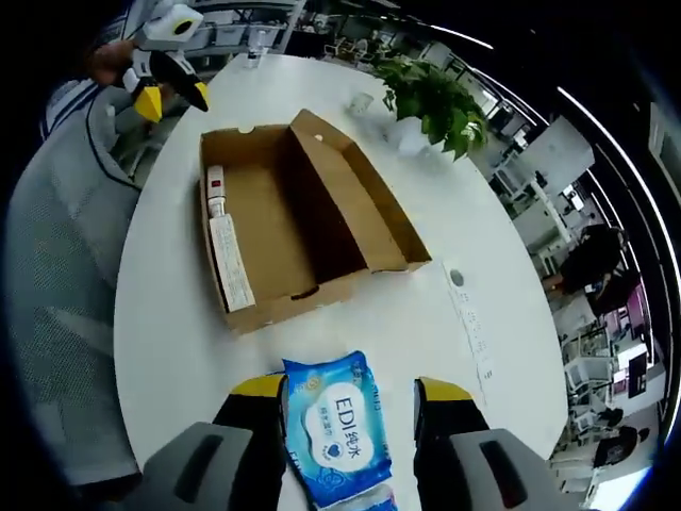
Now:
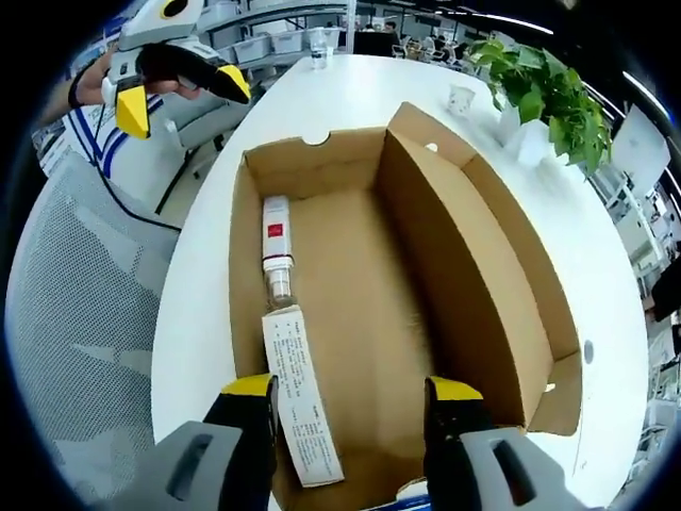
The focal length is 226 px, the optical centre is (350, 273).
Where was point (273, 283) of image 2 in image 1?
[214, 212]
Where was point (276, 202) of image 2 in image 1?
[216, 168]
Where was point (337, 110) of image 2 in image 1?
[259, 108]
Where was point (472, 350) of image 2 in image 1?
[331, 240]
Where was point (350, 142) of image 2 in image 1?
[266, 133]
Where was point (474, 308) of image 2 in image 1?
[328, 215]
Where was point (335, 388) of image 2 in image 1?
[251, 274]
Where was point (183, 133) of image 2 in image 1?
[116, 117]
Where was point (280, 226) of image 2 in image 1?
[219, 181]
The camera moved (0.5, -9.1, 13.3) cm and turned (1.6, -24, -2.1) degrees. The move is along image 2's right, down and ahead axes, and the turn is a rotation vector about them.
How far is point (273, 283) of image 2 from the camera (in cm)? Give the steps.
Same point in image 1: (214, 212)
Lens distortion: too large to triangulate
Estimated depth ~ 19.0 cm
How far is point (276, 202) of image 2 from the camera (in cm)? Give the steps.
Same point in image 1: (216, 168)
Lens distortion: too large to triangulate
Estimated depth ~ 22.6 cm
